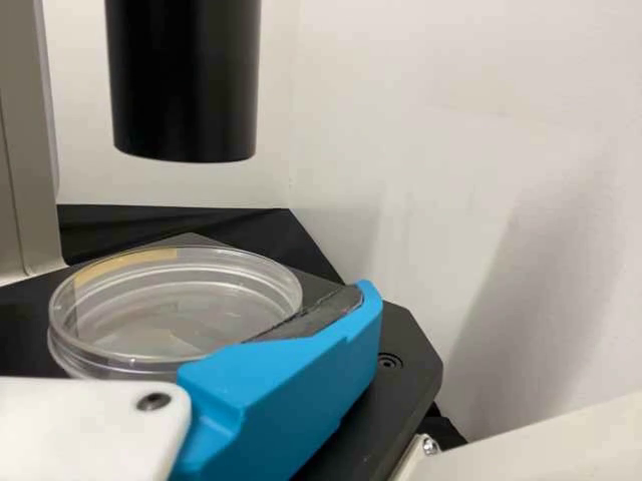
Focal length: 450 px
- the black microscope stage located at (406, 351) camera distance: 17 centimetres
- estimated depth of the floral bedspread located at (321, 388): Not in the image
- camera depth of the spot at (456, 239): 37 centimetres
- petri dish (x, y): (171, 310)
